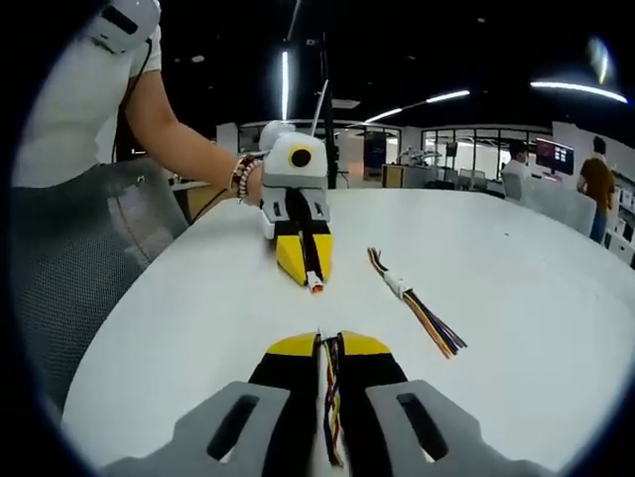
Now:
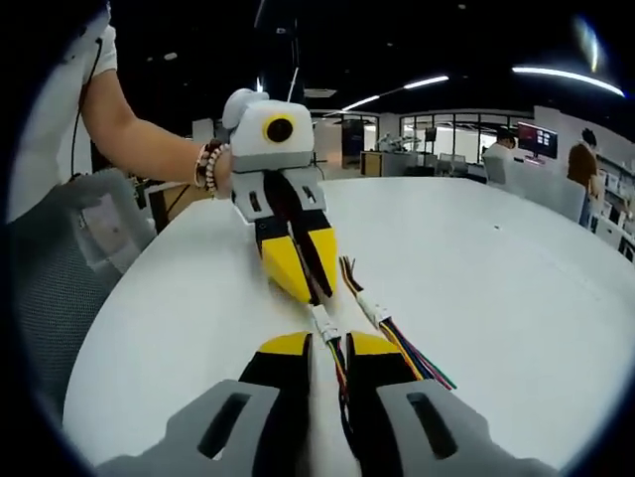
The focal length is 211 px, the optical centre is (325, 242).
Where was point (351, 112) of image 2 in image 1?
[374, 124]
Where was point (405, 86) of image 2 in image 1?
[427, 100]
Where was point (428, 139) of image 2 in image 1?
[448, 154]
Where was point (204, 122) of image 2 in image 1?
[229, 127]
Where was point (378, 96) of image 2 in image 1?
[401, 109]
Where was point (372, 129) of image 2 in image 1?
[394, 142]
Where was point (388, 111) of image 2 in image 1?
[410, 125]
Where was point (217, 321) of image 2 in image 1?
[256, 292]
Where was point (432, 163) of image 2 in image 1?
[452, 178]
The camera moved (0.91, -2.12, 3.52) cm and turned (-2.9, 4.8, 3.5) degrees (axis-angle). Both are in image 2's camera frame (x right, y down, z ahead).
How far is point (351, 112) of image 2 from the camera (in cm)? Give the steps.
In image 1: (374, 124)
Lens distortion: too large to triangulate
Depth by eye ~ 529.6 cm
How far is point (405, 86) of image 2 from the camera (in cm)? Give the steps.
In image 1: (427, 100)
Lens distortion: too large to triangulate
Depth by eye ~ 383.4 cm
